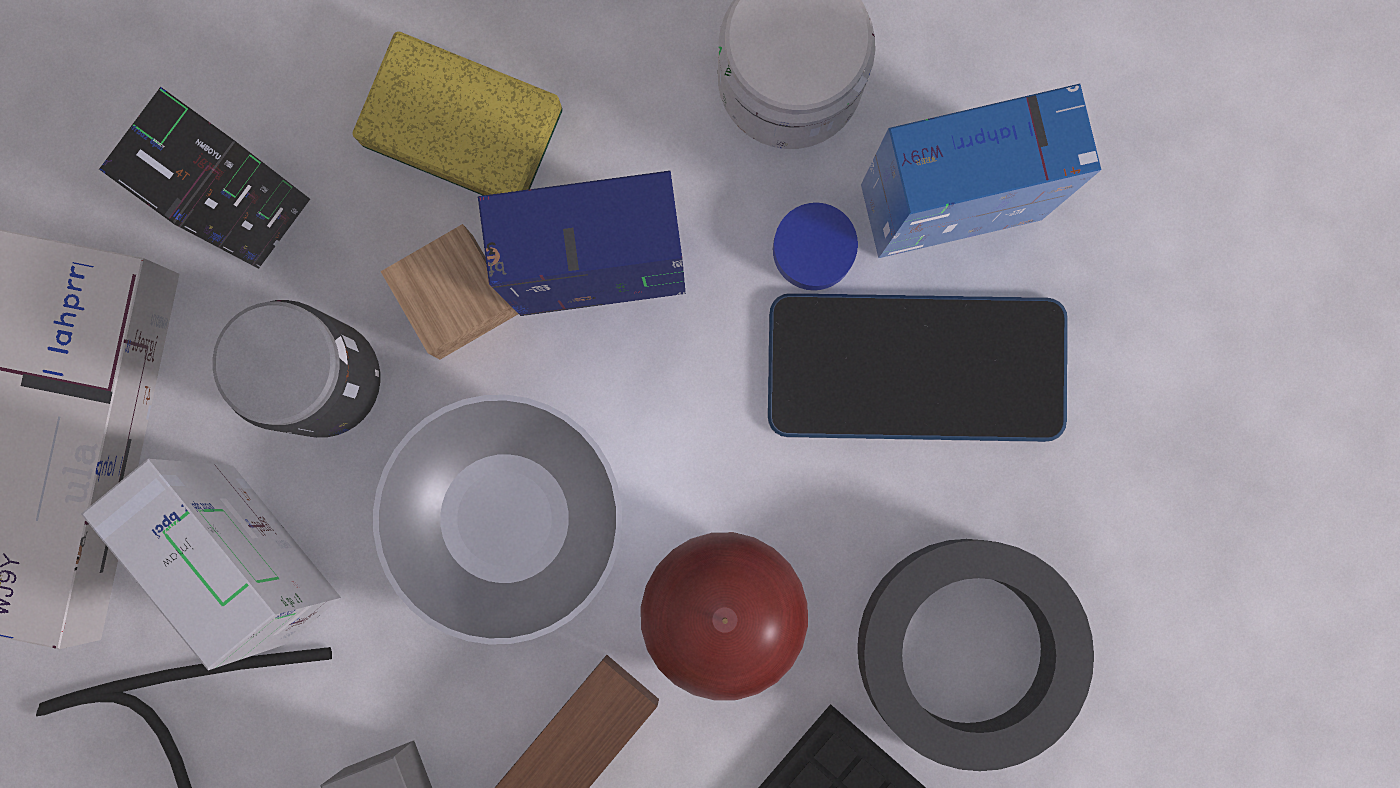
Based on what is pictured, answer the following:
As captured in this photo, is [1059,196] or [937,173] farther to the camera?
[1059,196]

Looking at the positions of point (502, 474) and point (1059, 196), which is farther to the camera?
point (502, 474)

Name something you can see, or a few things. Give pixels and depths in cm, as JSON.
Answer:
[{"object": "jar", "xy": [295, 370], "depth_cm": 96.6}]

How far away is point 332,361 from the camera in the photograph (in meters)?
0.967

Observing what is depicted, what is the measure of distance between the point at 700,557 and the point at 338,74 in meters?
0.321

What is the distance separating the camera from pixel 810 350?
42.68 inches

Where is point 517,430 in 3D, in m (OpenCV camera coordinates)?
(-0.093, 0.019, 1.076)

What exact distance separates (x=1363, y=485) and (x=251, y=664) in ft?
1.906

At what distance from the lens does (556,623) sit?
3.428 ft

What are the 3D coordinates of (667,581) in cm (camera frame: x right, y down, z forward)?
(-1.6, 9.1, 102.3)

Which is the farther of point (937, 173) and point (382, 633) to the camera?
point (382, 633)

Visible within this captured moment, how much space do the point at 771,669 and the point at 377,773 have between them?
197 millimetres

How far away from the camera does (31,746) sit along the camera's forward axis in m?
1.083

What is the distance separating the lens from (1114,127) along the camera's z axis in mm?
1098

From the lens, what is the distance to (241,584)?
91.9 cm

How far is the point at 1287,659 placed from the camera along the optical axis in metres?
1.083

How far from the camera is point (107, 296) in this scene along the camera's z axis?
102.3cm

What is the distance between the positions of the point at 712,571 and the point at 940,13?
32.1 cm
